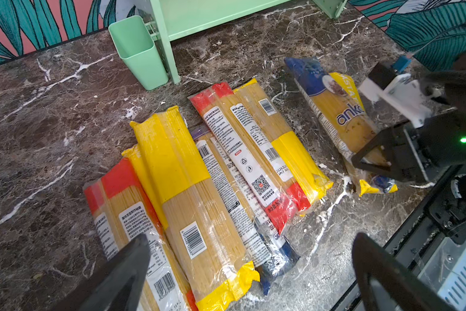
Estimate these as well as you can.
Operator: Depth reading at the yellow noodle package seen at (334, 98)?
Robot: 14.0 inches.
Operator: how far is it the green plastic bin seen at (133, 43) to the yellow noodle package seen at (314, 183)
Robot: 16.9 inches.
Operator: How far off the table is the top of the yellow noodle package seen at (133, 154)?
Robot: 1.4 inches.
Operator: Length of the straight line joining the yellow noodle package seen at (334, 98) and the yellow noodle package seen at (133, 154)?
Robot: 14.1 inches.
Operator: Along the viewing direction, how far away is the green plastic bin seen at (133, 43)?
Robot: 16.2 inches.
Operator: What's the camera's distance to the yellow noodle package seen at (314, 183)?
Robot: 14.3 inches.
